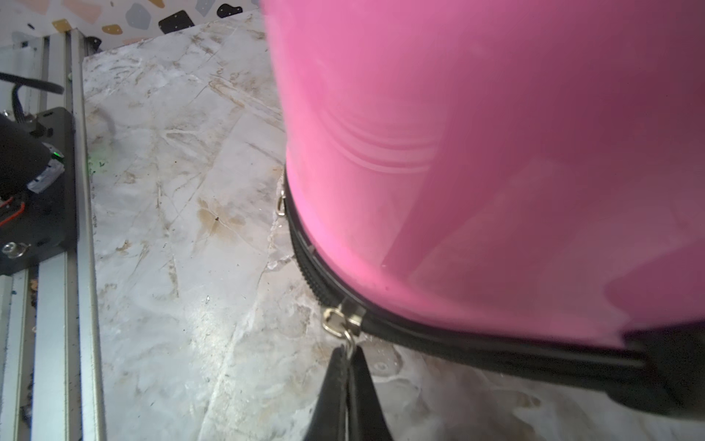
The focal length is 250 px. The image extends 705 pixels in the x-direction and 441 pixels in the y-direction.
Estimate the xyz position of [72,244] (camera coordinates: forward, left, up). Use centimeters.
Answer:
(22.7, 25.2, -2.2)

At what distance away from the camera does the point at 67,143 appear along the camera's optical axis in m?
0.277

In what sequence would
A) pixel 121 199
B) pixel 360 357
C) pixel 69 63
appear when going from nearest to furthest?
pixel 360 357
pixel 121 199
pixel 69 63

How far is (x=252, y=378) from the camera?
0.177 m

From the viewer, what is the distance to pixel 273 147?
0.281m

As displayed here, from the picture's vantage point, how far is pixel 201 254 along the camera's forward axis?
0.221 metres

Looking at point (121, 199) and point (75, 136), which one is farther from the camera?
point (75, 136)

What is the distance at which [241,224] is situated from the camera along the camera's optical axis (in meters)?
0.235

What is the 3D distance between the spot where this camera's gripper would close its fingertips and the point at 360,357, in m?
0.012

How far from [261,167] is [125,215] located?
13.7cm

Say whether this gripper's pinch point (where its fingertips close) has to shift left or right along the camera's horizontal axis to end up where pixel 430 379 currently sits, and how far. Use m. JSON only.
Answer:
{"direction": "right", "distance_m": 0.058}

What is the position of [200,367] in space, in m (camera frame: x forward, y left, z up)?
(0.181, 0.107, -0.101)

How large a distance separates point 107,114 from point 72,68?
13.3cm

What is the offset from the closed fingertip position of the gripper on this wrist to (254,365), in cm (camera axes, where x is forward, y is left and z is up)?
(8.6, 6.9, -4.9)

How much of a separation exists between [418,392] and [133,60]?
0.532 m

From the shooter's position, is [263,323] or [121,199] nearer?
[263,323]

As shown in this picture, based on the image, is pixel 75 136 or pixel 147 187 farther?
pixel 75 136

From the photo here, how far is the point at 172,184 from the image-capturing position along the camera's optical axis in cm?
25.8

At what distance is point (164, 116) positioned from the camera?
1.009ft

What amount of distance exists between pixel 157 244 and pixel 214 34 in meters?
0.347

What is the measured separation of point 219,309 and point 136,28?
0.531 meters

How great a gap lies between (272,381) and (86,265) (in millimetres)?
195

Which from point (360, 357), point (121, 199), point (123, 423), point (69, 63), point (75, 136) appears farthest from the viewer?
point (69, 63)

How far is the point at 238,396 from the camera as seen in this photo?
0.172m

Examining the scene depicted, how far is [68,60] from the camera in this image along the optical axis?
36.9cm

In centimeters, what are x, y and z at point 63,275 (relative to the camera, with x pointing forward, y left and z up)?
(21.4, 24.7, -4.6)

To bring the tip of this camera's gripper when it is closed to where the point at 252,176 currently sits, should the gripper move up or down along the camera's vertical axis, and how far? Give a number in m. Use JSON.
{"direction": "up", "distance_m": 0.093}
